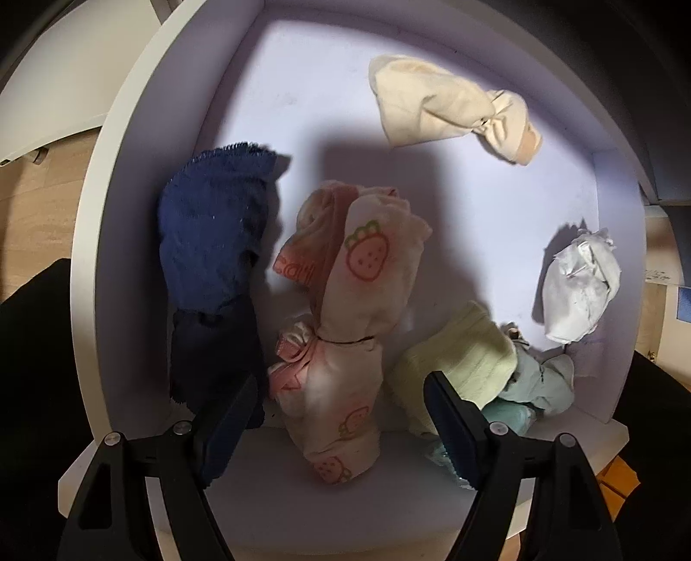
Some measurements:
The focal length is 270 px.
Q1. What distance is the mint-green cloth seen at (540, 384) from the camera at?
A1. 8.5 inches

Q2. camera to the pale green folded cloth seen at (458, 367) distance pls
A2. 6.9 inches

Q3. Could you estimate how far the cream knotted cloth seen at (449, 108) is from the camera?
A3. 6.3 inches

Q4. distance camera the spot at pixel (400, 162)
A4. 7.6 inches

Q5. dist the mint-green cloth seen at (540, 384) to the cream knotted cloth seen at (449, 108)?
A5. 11.2 inches

